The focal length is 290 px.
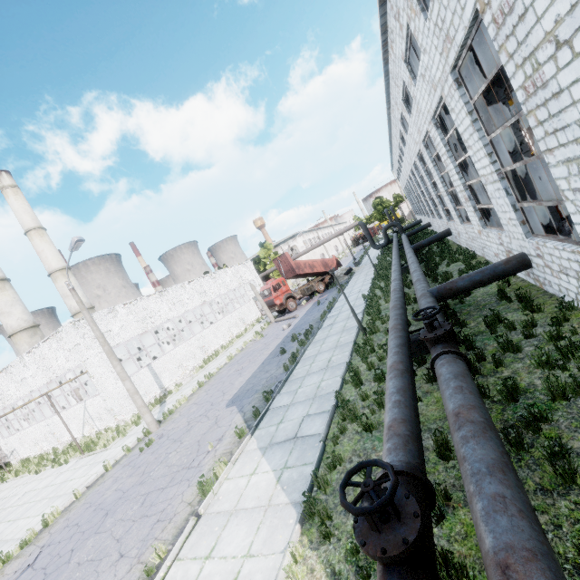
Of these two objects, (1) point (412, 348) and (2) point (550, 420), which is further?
(1) point (412, 348)

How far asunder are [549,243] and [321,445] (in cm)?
752

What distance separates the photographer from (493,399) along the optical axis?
19.3 feet

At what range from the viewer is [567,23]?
146 inches

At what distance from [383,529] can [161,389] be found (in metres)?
23.3

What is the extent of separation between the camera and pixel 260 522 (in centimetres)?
593

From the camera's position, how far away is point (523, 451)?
4.59 metres

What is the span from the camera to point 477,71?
27.2 feet

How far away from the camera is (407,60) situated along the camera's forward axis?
11.7 m

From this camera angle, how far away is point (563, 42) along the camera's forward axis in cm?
392

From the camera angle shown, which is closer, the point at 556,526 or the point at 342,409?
the point at 556,526

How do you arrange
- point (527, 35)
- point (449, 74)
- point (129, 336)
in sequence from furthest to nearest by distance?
point (129, 336) → point (449, 74) → point (527, 35)

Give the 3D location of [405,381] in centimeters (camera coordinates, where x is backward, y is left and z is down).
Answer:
(-575, -229, 182)

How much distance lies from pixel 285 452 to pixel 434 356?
4672mm

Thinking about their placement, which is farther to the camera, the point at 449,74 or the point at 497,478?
the point at 449,74

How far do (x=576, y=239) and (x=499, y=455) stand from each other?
5719 mm

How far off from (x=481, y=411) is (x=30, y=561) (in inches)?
538

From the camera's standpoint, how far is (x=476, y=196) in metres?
12.2

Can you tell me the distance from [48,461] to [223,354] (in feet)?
45.9

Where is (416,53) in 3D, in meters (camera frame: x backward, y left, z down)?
(-12.22, -5.33, -9.95)

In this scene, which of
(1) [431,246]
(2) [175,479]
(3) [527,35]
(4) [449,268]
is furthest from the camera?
(1) [431,246]

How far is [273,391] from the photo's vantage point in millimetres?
12062

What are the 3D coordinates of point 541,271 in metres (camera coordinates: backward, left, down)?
(-8.46, -7.34, -0.54)
